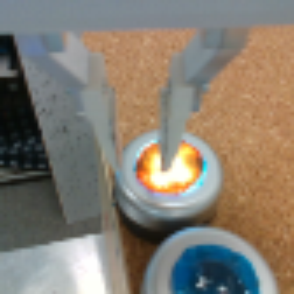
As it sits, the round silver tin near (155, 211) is 3.9 centimetres tall.
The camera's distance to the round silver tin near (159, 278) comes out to 17.8 centimetres.
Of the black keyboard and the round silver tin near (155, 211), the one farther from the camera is the black keyboard.
